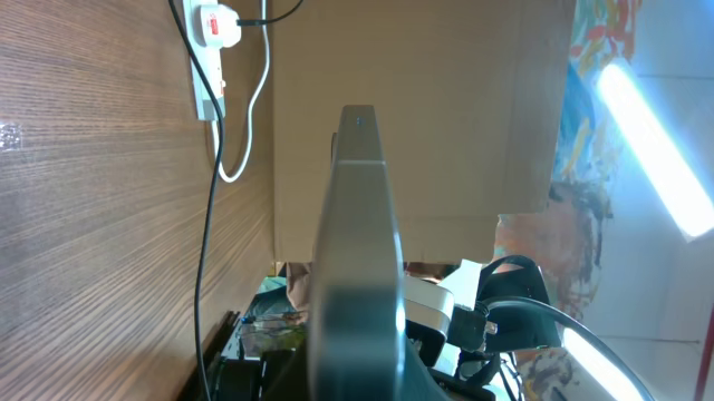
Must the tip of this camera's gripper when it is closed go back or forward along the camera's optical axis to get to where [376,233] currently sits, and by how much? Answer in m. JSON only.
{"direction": "back", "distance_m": 0.026}

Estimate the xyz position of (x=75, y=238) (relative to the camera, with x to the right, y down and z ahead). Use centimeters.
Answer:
(-22.5, 3.0, 28.5)

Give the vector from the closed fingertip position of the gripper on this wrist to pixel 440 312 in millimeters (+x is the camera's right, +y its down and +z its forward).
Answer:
(38, 17, 69)

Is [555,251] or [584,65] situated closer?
[584,65]

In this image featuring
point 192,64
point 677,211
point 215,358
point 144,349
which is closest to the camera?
point 144,349

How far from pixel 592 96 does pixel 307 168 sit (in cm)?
246.4

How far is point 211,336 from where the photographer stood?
0.581 metres

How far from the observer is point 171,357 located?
0.452 metres

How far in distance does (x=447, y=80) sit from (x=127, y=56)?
75.0 centimetres

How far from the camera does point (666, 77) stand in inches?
95.28

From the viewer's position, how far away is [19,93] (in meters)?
0.233

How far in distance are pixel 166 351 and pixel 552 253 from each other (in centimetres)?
288.8

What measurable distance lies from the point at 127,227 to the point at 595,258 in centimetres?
317.4

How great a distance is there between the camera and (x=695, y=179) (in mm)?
2044

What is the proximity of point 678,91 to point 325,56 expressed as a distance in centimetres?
274.7

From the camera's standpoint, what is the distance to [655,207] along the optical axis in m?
2.660

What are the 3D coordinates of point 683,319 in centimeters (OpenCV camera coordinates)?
(221.5, 80.0, 243.6)

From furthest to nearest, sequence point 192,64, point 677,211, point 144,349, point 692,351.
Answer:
point 692,351, point 677,211, point 192,64, point 144,349

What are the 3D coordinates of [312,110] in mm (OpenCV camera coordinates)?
(-116, -235, 933)

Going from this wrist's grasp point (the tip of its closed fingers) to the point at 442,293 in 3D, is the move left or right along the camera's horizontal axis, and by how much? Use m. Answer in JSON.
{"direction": "right", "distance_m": 0.040}

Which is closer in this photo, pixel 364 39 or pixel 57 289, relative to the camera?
pixel 57 289

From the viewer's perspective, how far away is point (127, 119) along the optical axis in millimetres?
346

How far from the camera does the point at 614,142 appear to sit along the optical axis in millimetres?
2589

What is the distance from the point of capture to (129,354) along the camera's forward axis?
1.194ft

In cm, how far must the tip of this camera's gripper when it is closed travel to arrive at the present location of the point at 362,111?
7.5

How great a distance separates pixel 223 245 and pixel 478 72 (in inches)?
28.81

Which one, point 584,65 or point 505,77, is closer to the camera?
point 505,77
